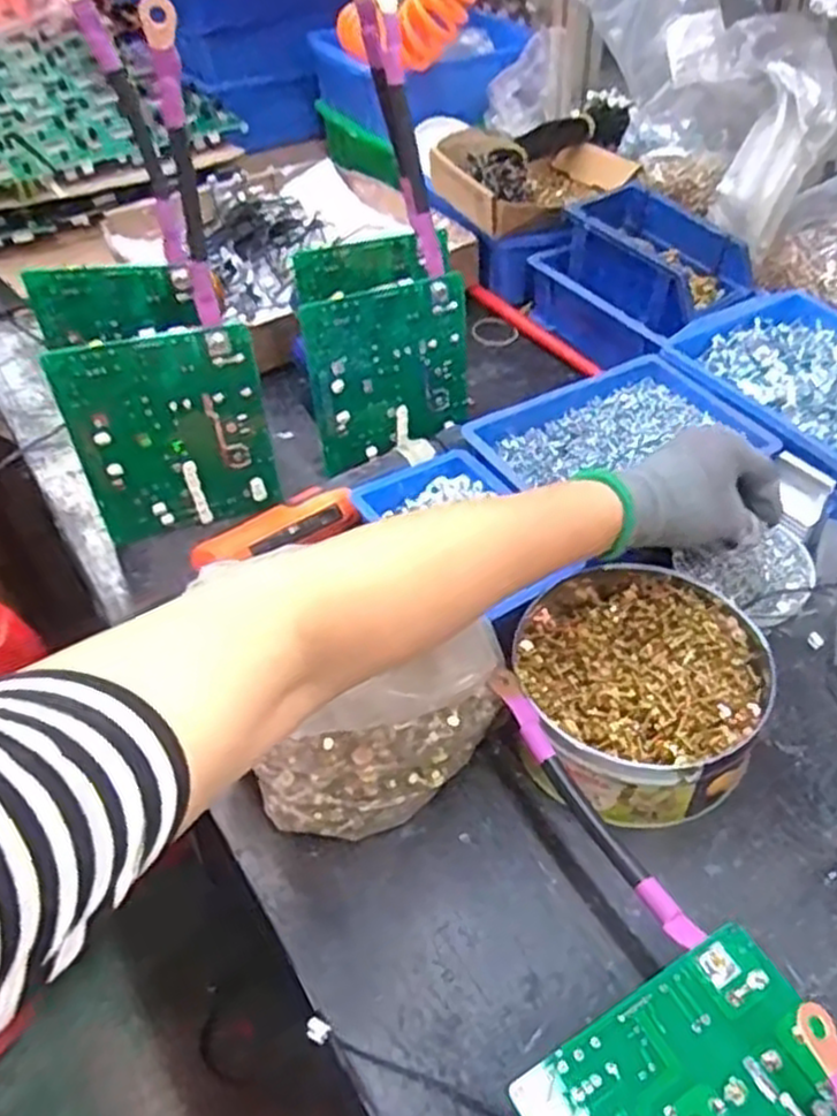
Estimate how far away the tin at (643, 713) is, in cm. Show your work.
Opposite edges: (643, 564), (643, 830)
True size ≈ 16.0 cm
Size in pixels = 830 − 564 = 266 px
Focal length ≈ 860 px
Depth = focal length × true size / size in pixels = 860 × 16.0 / 266 = 51.7 cm
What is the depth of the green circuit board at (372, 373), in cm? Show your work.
Opposite edges: (319, 300), (351, 469)
True size ≈ 12.8 cm
Size in pixels = √((351 − 319)² + (469 − 300)²) = 172 px
Depth = focal length × true size / size in pixels = 860 × 12.8 / 172 = 64.0 cm
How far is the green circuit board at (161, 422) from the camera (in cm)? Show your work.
Opposite edges: (73, 446), (264, 405)
True size ≈ 13.3 cm
Size in pixels = √((264 − 73)² + (446 − 405)²) = 195 px
Depth = focal length × true size / size in pixels = 860 × 13.3 / 195 = 58.7 cm
